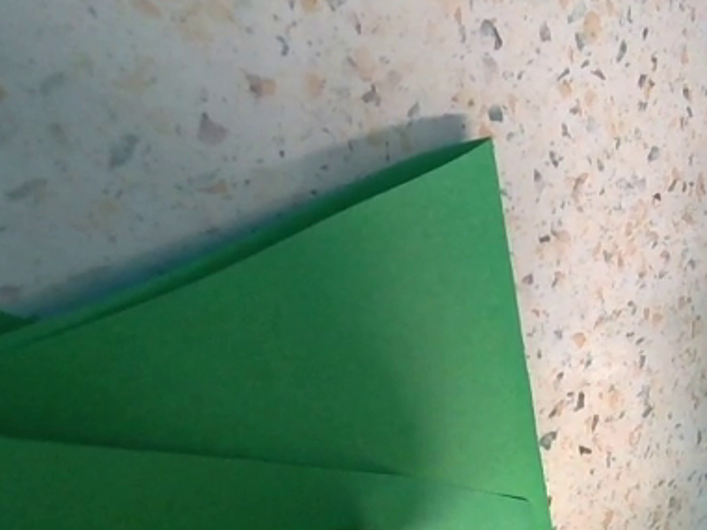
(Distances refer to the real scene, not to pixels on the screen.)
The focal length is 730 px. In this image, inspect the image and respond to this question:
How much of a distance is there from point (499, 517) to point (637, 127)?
70 millimetres

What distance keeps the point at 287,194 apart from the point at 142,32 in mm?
22

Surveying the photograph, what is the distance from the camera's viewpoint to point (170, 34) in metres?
0.073

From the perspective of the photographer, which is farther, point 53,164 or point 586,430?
point 586,430

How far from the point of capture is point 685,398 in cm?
14.7

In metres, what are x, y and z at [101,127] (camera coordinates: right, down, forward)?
(-0.023, -0.013, 0.070)

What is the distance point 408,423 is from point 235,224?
0.036 metres

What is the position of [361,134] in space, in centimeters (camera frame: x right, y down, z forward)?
(0.1, -1.5, 8.8)

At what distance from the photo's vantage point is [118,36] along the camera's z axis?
7.0 cm

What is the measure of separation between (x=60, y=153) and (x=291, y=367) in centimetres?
3.2

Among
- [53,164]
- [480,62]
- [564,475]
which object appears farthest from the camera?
[564,475]

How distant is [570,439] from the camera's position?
0.122 m

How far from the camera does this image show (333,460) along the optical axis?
3.50 inches

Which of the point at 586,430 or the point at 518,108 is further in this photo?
the point at 586,430

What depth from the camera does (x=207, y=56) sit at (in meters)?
0.075

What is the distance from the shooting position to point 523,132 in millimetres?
105

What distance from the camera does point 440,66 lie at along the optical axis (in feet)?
0.308

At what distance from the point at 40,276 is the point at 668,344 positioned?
117 mm

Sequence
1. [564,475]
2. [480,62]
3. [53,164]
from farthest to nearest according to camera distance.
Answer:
[564,475] → [480,62] → [53,164]

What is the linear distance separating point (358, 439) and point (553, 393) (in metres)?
0.042

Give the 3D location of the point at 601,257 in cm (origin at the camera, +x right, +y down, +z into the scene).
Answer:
(4.3, -0.1, 12.1)

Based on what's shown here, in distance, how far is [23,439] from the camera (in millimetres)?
67

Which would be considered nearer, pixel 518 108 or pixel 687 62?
pixel 518 108
